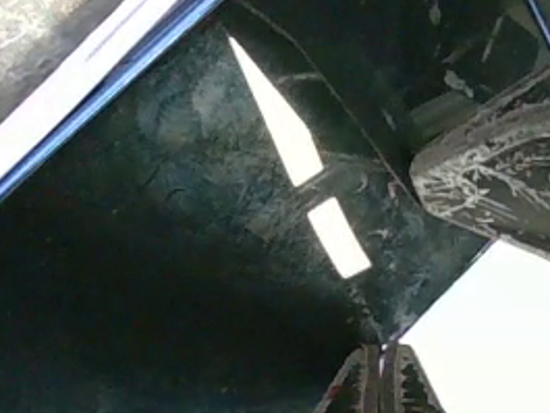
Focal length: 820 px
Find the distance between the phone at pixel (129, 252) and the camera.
13.1 centimeters
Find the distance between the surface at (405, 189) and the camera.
14.4 centimeters
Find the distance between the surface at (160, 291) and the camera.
13.4 centimeters
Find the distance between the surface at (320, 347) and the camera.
14.8 centimeters
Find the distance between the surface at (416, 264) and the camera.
15.0 centimeters
